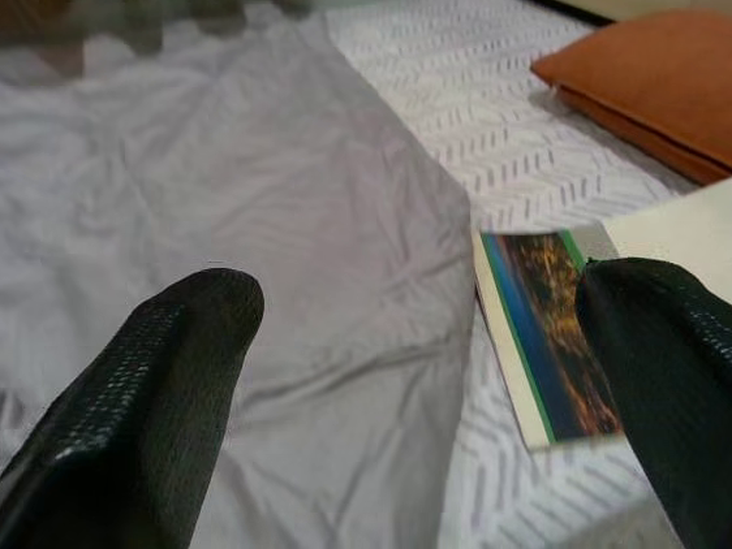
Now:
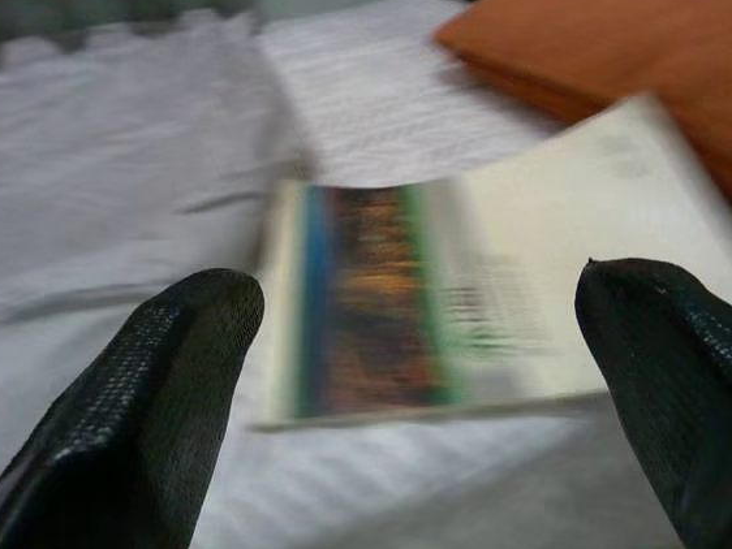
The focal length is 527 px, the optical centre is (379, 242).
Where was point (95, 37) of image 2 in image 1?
[169, 36]
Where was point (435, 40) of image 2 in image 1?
[536, 71]
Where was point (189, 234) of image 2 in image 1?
[437, 297]
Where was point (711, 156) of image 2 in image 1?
out of view
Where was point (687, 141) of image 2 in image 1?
out of view
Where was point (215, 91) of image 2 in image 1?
[334, 115]
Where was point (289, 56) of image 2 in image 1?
[369, 63]
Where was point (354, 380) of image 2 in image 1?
[587, 410]
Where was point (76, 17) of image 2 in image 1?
[145, 14]
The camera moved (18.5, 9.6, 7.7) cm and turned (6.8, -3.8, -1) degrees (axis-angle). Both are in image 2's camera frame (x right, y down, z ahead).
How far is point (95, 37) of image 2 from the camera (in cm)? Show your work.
Same point in image 1: (169, 36)
Lens distortion: small
Without the rotation = (169, 36) rotated by (-6.8, 3.8, 1) degrees = (218, 106)
Disparity in x = 218 - 95 = 123 px
Pixels from centre = 218 - 379 = -161 px
Depth = (focal length * move right - pixels from centre * move ahead) / disparity = (527 * 18.5 - (-161) * 7.7) / 123 = (9749.5 - (-1239.7)) / 123 = 10989.2 / 123 = 89.3 cm
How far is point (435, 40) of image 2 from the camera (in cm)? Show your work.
Same point in image 1: (536, 71)
Lens distortion: small
Without the rotation = (536, 71) rotated by (-6.8, 3.8, 1) degrees = (572, 138)
Disparity in x = 572 - 435 = 137 px
Pixels from centre = 572 - 379 = 193 px
Depth = (focal length * move right - pixels from centre * move ahead) / disparity = (527 * 18.5 - 193 * 7.7) / 137 = (9749.5 - 1486.1) / 137 = 8263.4 / 137 = 60.3 cm
